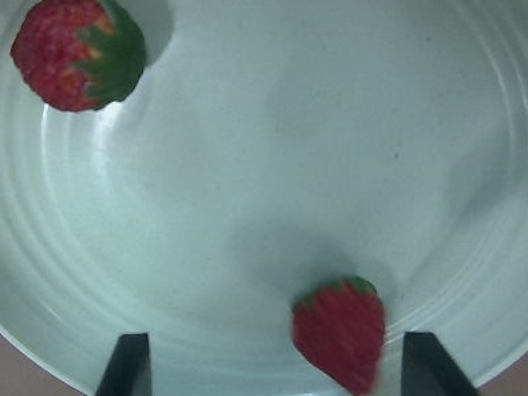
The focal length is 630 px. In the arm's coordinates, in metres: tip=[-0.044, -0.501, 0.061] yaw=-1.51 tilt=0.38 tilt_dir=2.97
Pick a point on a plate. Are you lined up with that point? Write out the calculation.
Plate: pixel (374, 97)
Spot straight below the gripper: (285, 231)
Error right in the picture ≈ 0.024 m
Error up in the picture ≈ 0.049 m
Picture right, in the arm's axes = (cos(yaw), sin(yaw)) = (cos(-1.51), sin(-1.51)) = (0.061, -0.998)
Picture up, in the arm's axes = (-sin(yaw), cos(yaw)) = (0.998, 0.061)
Move = error right * picture right + error up * picture up = 0.024 * (0.061, -0.998) + 0.049 * (0.998, 0.061) = (0.050, -0.021) m
Goal = tip + move = (-0.044, -0.501) + (0.050, -0.021) = (0.006, -0.522) m
Distance to move = sqrt(0.050^2 + (-0.021)^2) = 0.054 m
Lined up (within 0.02 m)? 0.054 >= 0.02, so no
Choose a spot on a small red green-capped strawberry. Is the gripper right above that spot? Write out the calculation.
Small red green-capped strawberry: pixel (79, 53)
Spot straight below the gripper: (285, 231)
Error right in the picture ≈ -0.051 m
Error up in the picture ≈ 0.068 m
Picture right, in the arm's axes = (cos(yaw), sin(yaw)) = (cos(-1.51), sin(-1.51)) = (0.061, -0.998)
Picture up, in the arm's axes = (-sin(yaw), cos(yaw)) = (0.998, 0.061)
Move = error right * picture right + error up * picture up = -0.051 * (0.061, -0.998) + 0.068 * (0.998, 0.061) = (0.065, 0.055) m
Goal = tip + move = (-0.044, -0.501) + (0.065, 0.055) = (0.021, -0.446) m
Distance to move = sqrt(0.065^2 + 0.055^2) = 0.085 m
Lined up (within 0.02 m)? 0.085 >= 0.02, so no
